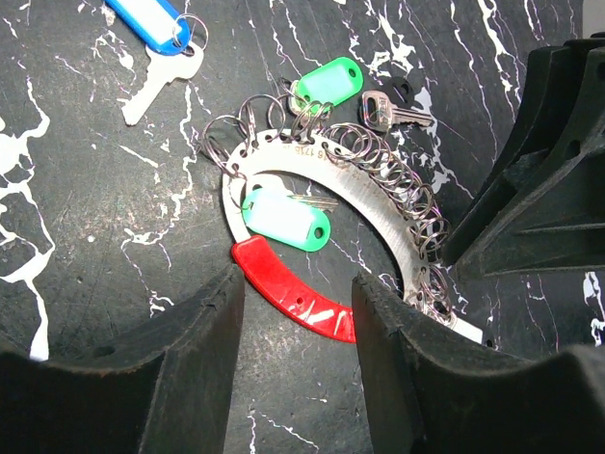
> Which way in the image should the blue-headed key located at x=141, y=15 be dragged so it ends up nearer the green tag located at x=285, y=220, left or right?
right
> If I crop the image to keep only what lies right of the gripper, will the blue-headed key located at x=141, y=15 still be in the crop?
no
